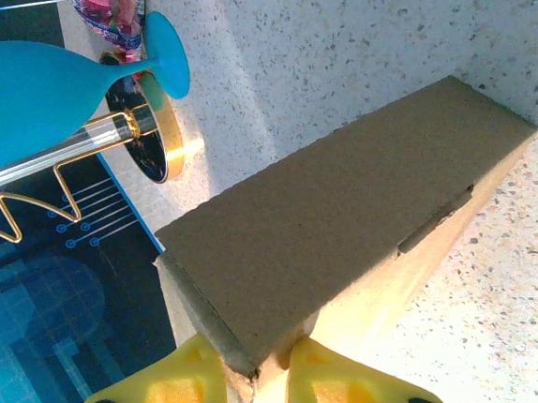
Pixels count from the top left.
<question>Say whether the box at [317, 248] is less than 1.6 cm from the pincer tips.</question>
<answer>no</answer>
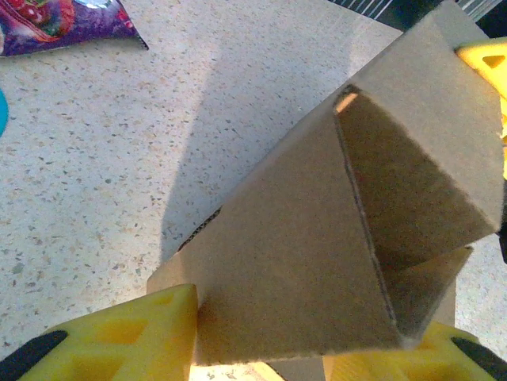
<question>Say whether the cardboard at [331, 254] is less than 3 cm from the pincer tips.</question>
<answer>no</answer>
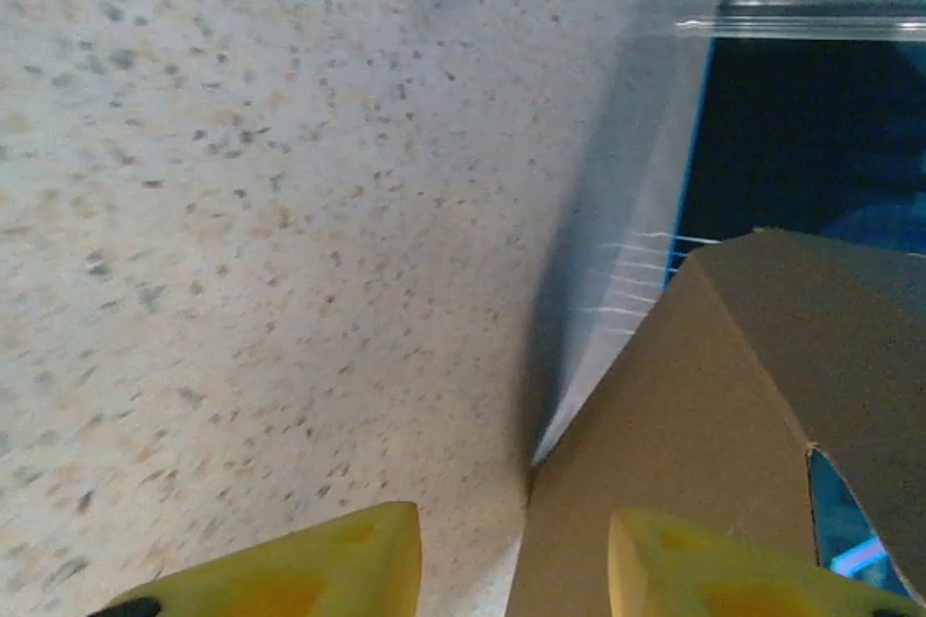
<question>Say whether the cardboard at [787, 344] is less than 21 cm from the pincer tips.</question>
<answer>yes</answer>
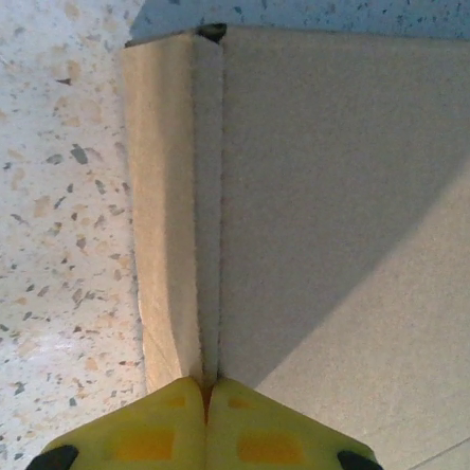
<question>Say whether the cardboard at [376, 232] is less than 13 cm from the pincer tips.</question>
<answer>yes</answer>
